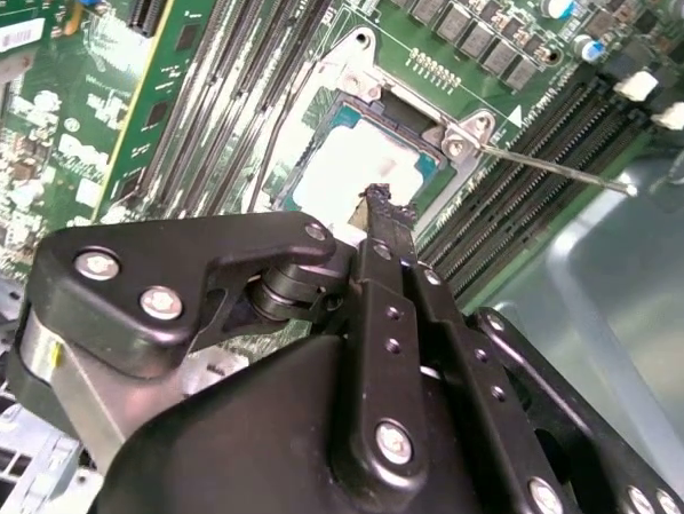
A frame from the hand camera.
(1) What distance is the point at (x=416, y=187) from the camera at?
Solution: about 0.18 m
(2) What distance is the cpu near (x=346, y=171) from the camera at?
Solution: about 0.18 m
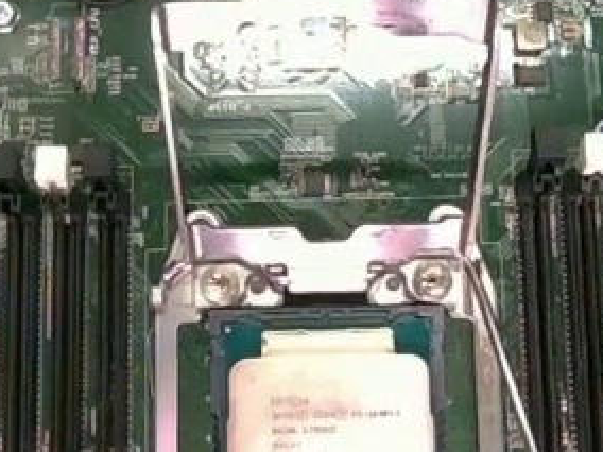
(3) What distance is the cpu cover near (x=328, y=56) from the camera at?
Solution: about 0.20 m
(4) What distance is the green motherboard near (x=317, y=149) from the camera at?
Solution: about 0.19 m
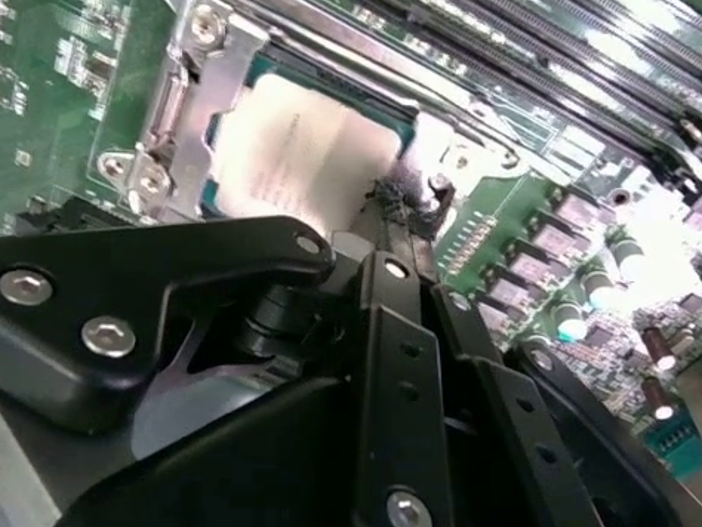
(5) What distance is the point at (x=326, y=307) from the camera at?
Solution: about 0.11 m
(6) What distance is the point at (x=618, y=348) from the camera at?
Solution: about 0.19 m
